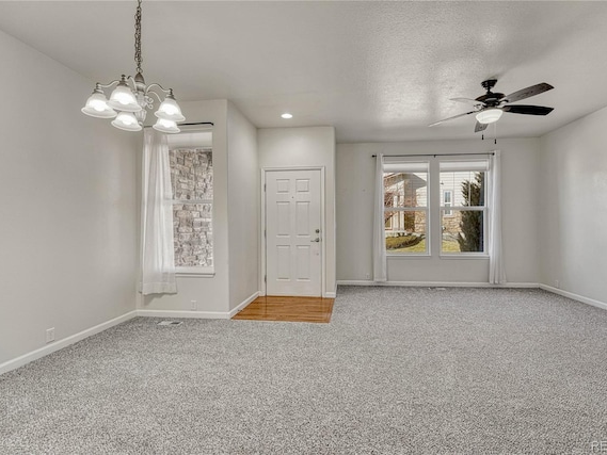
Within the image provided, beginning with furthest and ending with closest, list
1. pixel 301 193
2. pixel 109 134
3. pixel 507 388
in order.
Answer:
pixel 301 193 → pixel 109 134 → pixel 507 388

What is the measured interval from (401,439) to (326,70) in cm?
318

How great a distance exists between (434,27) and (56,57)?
343 centimetres

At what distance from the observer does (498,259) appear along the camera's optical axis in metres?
5.38

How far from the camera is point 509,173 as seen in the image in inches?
216

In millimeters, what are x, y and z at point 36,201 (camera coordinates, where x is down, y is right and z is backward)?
(-229, -2383, -2860)

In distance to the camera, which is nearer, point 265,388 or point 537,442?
point 537,442

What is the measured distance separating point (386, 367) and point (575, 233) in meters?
4.24

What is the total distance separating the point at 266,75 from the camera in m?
3.26

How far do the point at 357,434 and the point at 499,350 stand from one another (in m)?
1.89

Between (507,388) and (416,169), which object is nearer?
(507,388)

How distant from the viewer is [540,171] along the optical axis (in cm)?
536

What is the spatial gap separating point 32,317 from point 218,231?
1.88 meters

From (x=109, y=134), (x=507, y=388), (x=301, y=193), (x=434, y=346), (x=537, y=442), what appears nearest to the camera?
(x=537, y=442)

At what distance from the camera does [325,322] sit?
12.1 feet

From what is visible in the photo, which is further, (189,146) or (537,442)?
(189,146)

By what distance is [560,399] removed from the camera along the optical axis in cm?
197

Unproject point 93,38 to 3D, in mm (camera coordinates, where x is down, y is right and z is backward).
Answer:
(-1609, -1782, -2691)

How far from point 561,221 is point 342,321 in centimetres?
416

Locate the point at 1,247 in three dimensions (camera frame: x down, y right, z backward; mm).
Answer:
(164, -2426, -2586)

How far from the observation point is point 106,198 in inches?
144

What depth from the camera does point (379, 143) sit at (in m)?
5.88

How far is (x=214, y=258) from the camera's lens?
396 centimetres
